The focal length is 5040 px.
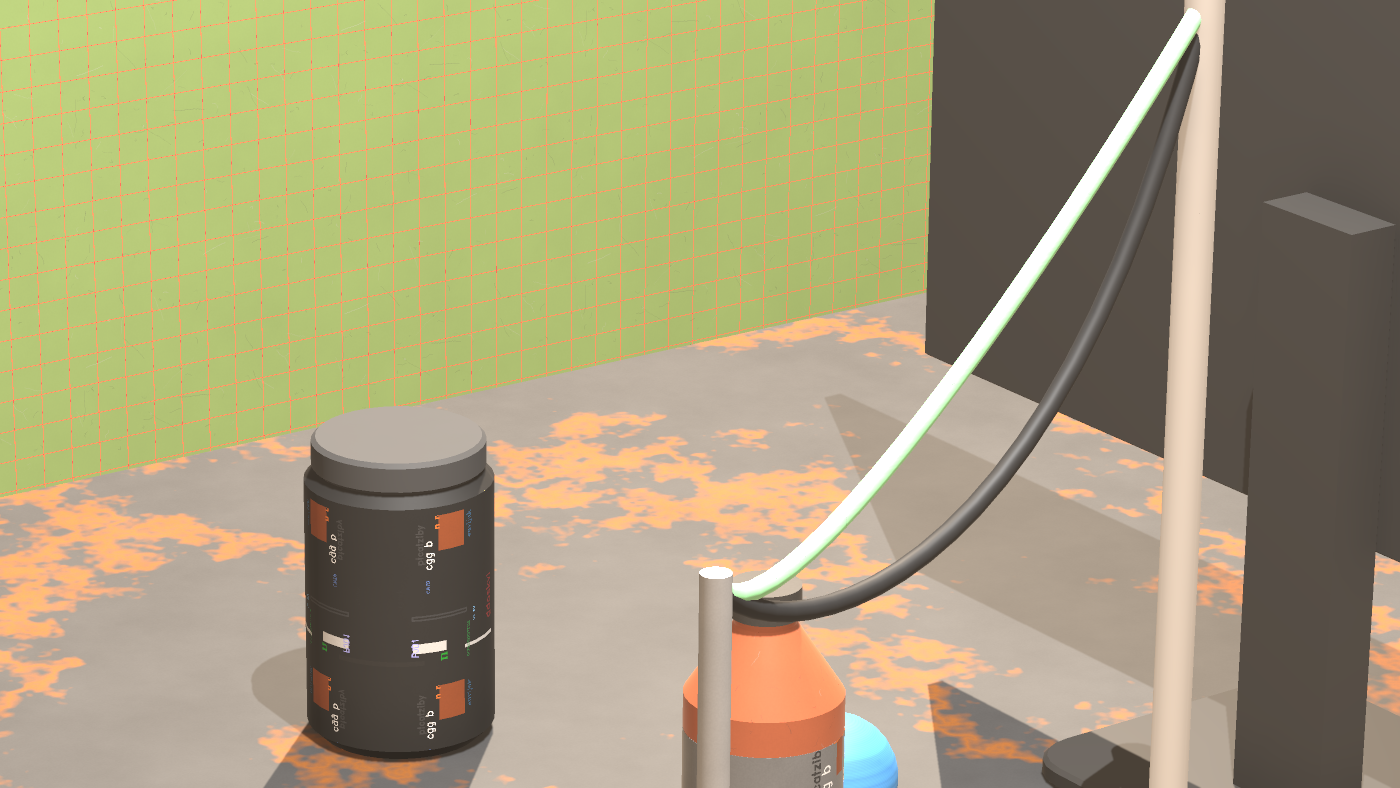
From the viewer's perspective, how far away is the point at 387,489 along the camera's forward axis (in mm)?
2224

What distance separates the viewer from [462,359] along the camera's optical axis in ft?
9.286

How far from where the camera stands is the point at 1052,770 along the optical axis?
2247 millimetres

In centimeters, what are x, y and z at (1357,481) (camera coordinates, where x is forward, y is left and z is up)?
(214.3, -28.0, -3.7)

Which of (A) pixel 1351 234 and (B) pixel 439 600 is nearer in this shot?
(A) pixel 1351 234

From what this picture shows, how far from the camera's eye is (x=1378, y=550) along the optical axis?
7.095ft

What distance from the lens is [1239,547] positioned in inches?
99.58

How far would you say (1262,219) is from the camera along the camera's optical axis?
2143 millimetres

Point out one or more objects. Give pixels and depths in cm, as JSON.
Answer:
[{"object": "jar", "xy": [399, 582], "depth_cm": 223.6}]

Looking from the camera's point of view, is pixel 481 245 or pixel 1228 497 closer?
pixel 1228 497

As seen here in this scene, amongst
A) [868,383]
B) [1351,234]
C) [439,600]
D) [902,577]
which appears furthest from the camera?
[868,383]

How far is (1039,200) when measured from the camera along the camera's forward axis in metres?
2.308

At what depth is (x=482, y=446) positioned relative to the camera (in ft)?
7.379

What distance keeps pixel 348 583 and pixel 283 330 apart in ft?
1.740

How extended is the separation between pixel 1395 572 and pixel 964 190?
32.3 cm

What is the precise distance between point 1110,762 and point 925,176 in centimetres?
79.8

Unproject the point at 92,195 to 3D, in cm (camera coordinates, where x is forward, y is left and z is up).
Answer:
(265.8, 32.0, 10.5)

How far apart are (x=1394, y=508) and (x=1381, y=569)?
35.9cm
